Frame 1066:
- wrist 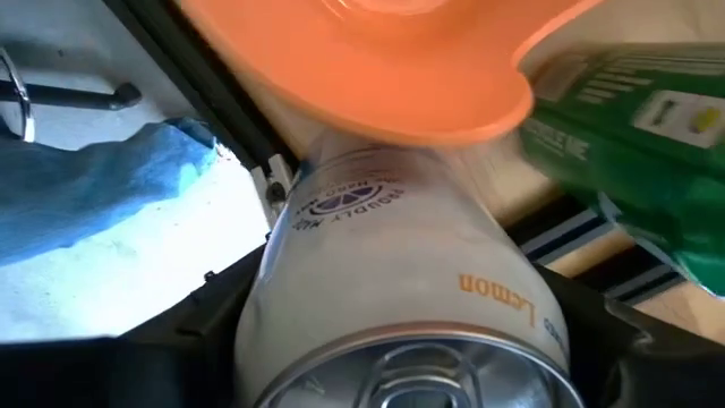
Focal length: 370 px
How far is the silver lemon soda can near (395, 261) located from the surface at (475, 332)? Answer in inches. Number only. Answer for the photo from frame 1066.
0.7
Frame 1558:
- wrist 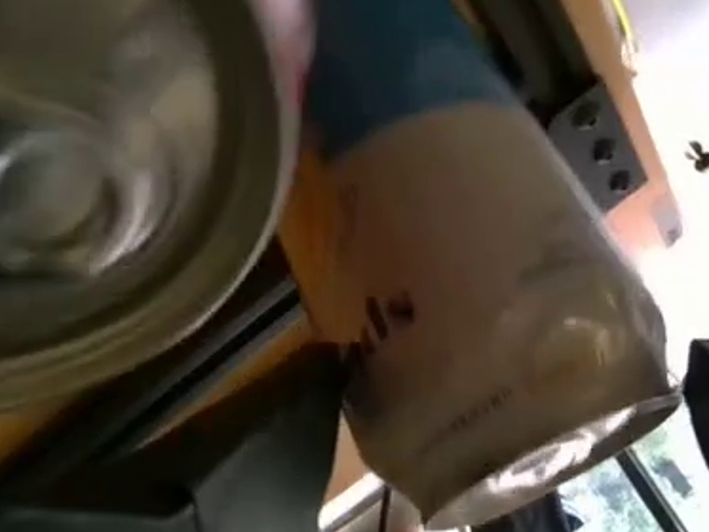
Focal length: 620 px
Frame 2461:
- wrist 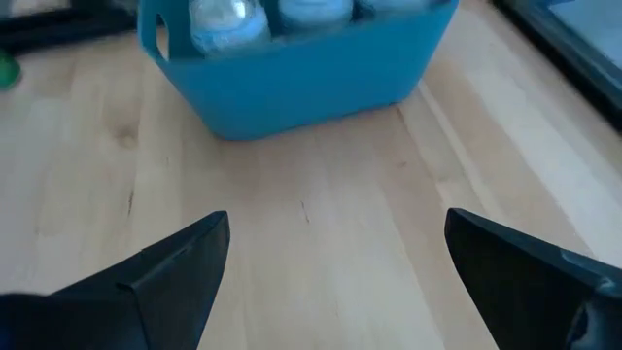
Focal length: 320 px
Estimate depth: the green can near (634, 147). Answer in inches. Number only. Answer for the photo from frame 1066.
4.0
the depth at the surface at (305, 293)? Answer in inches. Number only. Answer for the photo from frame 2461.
10.1
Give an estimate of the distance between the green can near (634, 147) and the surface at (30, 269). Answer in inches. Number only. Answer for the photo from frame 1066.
56.4
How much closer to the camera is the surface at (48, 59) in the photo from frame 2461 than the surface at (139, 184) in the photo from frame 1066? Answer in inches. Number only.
5.6
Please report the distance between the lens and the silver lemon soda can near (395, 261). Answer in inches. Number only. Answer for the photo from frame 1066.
2.5
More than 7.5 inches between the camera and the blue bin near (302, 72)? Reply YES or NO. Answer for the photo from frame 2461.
YES.
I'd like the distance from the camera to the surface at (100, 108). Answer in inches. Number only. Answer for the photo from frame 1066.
33.9
